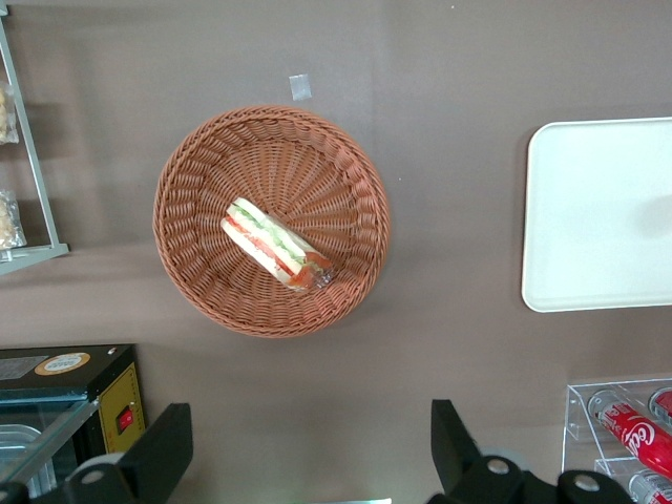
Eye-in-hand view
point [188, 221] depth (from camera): 54.1 centimetres.
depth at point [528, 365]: 61.6 centimetres.
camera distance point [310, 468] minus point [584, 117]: 11.0 centimetres.
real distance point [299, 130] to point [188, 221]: 19.0 centimetres.
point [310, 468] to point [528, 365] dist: 37.8 centimetres.
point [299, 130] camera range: 50.1 centimetres.
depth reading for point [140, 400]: 60.7 centimetres.
